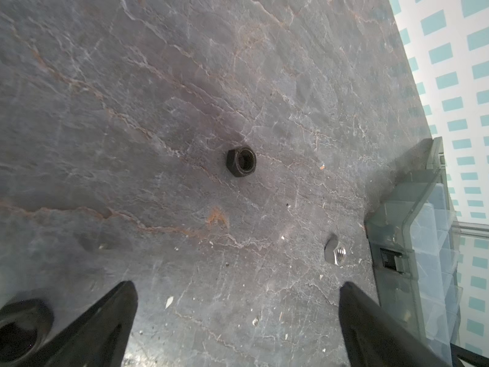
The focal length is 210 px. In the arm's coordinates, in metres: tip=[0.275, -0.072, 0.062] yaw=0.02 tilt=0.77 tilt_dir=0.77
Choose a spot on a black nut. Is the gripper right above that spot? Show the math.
Black nut: pixel (241, 160)
Spot straight below the gripper: (186, 260)
Error right in the image ≈ 0.042 m
Error up in the image ≈ 0.065 m
Image right, in the arm's axes = (cos(yaw), sin(yaw)) = (cos(0.02), sin(0.02)) = (1.000, 0.020)
Image up, in the arm's axes = (-sin(yaw), cos(yaw)) = (-0.020, 1.000)
Move = error right × image right + error up × image up = 0.042 × (1.000, 0.020) + 0.065 × (-0.020, 1.000) = (0.041, 0.066) m
New position = tip + move = (0.275, -0.072) + (0.041, 0.066) = (0.316, -0.006) m
Length of the move = √(0.041² + 0.066²) = 0.078 m
Lined up (within 0.02 m)? 0.078 ≥ 0.02, so no
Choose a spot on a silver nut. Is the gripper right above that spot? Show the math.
Silver nut: pixel (336, 253)
Spot straight below the gripper: (186, 260)
Error right in the image ≈ 0.166 m
Error up in the image ≈ -0.022 m (measured in the arm's xy plane; from this camera angle, the point appears above the landing spot)
Image right, in the arm's axes = (cos(yaw), sin(yaw)) = (cos(0.02), sin(0.02)) = (1.000, 0.020)
Image up, in the arm's axes = (-sin(yaw), cos(yaw)) = (-0.020, 1.000)
Move = error right × image right + error up × image up = 0.166 × (1.000, 0.020) + (-0.022) × (-0.020, 1.000) = (0.166, -0.019) m
New position = tip + move = (0.275, -0.072) + (0.166, -0.019) = (0.441, -0.091) m
Length of the move = √(0.166² + (-0.019)²) = 0.167 m
Lined up (within 0.02 m)? 0.167 ≥ 0.02, so no
